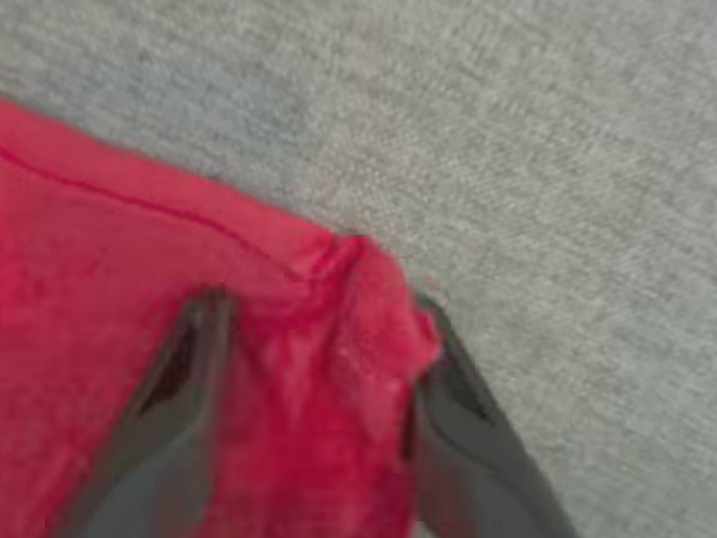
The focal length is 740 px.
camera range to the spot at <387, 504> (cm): 10.6
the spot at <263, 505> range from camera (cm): 10.4
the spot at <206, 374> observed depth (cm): 8.5
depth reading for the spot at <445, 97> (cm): 9.6
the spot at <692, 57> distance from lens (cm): 10.2
